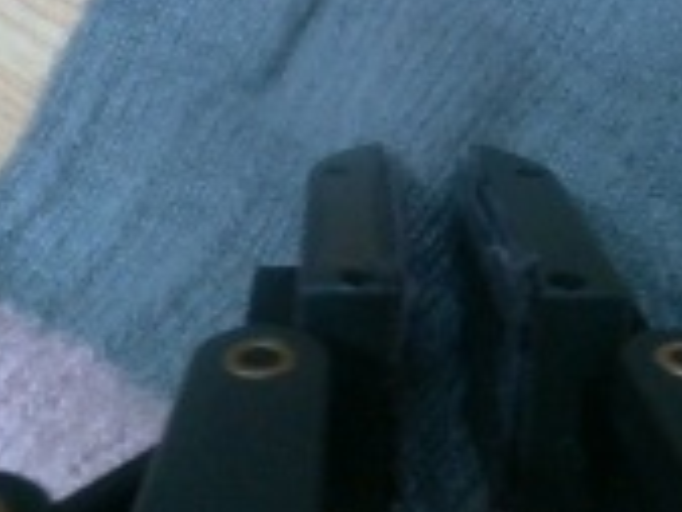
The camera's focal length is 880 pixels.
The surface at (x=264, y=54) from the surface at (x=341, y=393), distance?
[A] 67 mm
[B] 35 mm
[A]

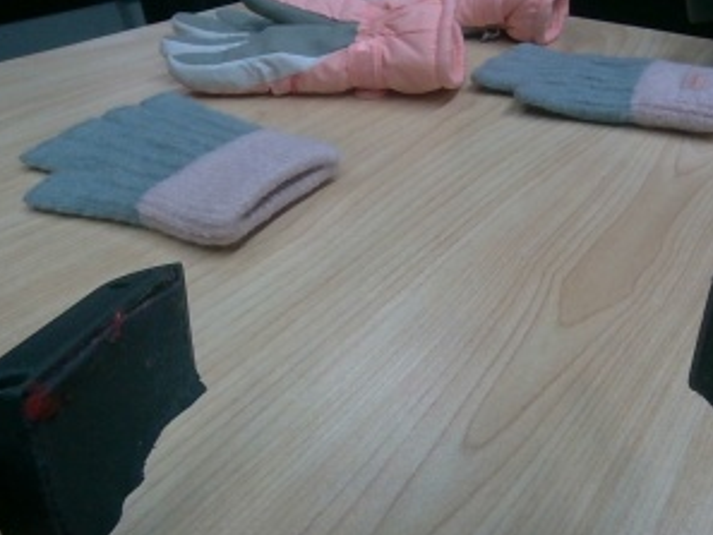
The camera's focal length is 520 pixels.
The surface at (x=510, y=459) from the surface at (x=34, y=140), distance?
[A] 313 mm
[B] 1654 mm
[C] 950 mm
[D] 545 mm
[A]

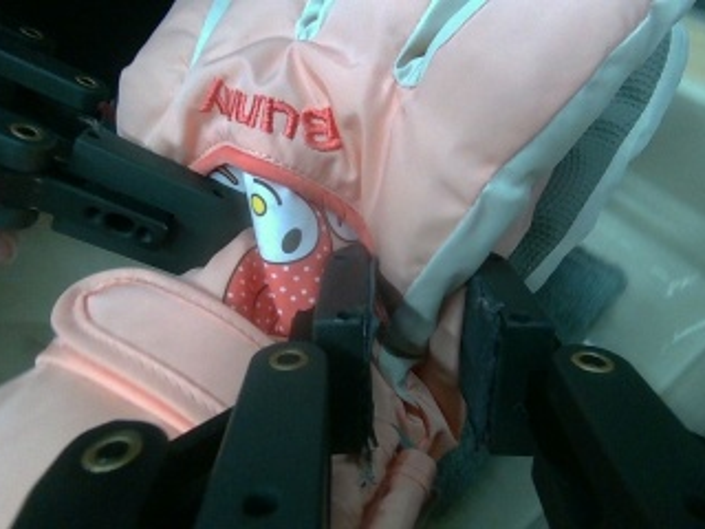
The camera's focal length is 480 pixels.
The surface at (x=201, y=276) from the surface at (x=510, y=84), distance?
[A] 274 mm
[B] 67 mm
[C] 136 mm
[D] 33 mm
[B]

